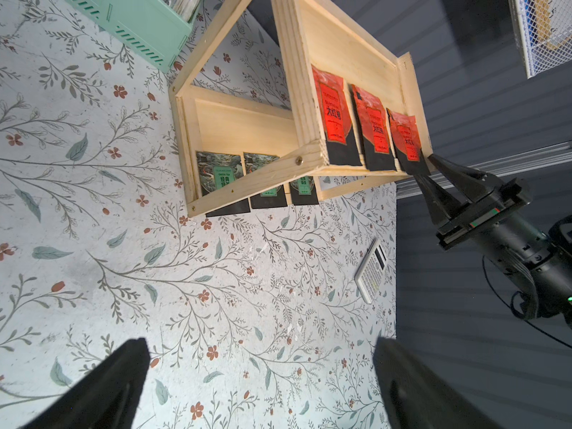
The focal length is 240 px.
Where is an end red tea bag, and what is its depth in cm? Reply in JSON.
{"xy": [340, 139], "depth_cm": 21.9}
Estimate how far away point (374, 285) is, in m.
0.62
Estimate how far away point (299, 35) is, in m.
0.18
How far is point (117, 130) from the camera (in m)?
0.30
